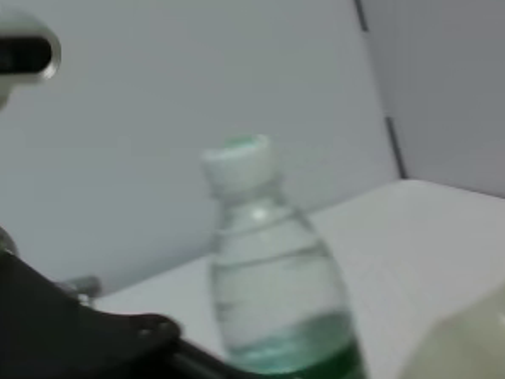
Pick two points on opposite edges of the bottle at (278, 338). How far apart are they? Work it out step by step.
Physical span ≈ 5.7 cm
Opposite edges: (227, 354), (351, 318)
Span in pixels = sqrt((351 - 227)^2 + (354 - 318)^2) = 129 px
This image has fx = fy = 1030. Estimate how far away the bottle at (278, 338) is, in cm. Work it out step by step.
Distance = focal length * physical span / span in pixels = 1030 * 5.7 / 129 = 45.5 cm
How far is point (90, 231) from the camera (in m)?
0.889
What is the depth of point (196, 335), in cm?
73.1
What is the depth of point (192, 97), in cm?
89.6
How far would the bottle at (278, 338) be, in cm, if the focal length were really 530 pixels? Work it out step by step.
Distance = focal length * physical span / span in pixels = 530 * 5.7 / 129 = 23.4 cm
